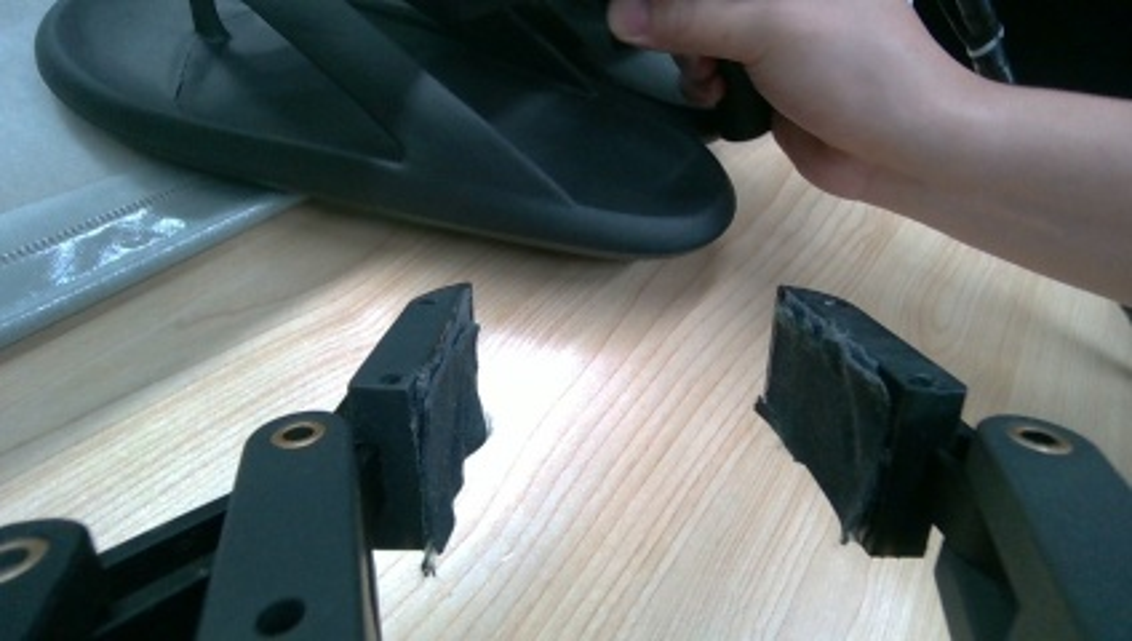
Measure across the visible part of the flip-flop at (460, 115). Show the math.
Physical size ≈ 27.3 cm
Opposite edges: (38, 35), (717, 164)
Apparent size = √((717 - 38)² + (164 - 35)²) = 691 px
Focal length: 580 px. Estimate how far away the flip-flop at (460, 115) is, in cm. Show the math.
Depth = focal length · physical size / apparent size = 580 · 27.3 / 691 = 22.9 cm
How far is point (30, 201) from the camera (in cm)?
19.5
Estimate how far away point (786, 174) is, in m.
0.350
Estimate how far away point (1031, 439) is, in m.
0.067
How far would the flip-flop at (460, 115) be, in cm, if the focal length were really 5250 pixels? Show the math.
Depth = focal length · physical size / apparent size = 5250 · 27.3 / 691 = 207.4 cm
